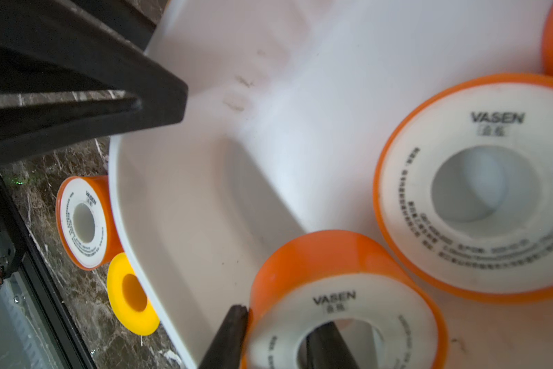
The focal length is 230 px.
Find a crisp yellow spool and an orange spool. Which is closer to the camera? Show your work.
Crisp yellow spool: pixel (134, 312), depth: about 17.0 cm
Orange spool: pixel (83, 211), depth: about 19.1 cm
Comparison: 17.0 < 19.1
Closer: crisp yellow spool
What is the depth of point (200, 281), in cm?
10.9
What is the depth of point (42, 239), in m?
0.269
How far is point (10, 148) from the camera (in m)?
0.071
